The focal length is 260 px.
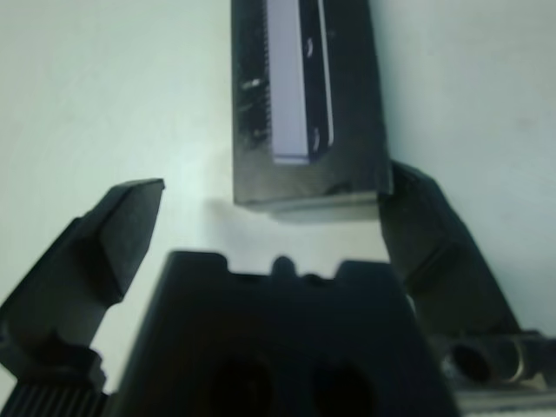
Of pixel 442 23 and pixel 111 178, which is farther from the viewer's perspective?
pixel 111 178

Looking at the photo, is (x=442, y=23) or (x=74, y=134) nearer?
(x=442, y=23)

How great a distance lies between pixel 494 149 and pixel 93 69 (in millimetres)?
166

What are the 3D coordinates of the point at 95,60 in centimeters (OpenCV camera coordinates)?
(-8.0, -7.1, 12.1)

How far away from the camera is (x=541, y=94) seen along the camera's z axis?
76 mm

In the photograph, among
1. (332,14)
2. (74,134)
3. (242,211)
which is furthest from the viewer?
(74,134)

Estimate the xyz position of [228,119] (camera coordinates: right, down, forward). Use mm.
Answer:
(-14, -36, 102)

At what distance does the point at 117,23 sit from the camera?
0.118 meters

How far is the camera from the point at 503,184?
7.8 cm

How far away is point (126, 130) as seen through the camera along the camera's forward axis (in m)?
0.114

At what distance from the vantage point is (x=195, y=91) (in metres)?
0.106

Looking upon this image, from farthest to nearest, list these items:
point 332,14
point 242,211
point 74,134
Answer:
1. point 74,134
2. point 242,211
3. point 332,14

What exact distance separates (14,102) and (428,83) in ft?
0.640

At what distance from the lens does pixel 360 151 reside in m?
0.072

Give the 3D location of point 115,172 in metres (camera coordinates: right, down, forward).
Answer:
(-0.066, -0.017, 0.115)

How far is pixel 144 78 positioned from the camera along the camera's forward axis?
0.113 meters

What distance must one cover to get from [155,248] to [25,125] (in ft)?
0.329

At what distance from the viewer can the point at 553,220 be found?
7.4cm

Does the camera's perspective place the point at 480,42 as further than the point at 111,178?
No

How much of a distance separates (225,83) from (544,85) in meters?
0.108

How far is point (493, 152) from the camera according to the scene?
0.260ft

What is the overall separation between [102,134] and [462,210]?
146 mm

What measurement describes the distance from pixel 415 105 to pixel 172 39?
0.101m
